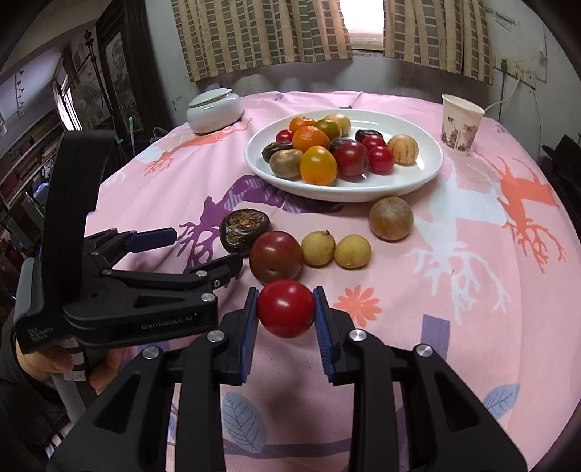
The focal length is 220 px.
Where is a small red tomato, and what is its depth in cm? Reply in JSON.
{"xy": [286, 308], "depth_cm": 10.2}
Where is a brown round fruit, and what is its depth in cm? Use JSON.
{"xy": [391, 218], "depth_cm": 16.7}
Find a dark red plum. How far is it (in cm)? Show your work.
Location: (275, 256)
Edges: (249, 261), (301, 252)
Apparent span = sqrt((301 - 249)^2 + (261 - 252)^2) = 53 px
Real span ≈ 3.8 cm
Depth = focal length * real span / apparent span = 220 * 3.8 / 53 = 15.8 cm
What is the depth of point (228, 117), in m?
0.44
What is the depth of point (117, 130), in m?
1.29
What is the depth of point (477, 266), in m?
0.14
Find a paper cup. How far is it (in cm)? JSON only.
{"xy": [460, 125], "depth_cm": 21.5}
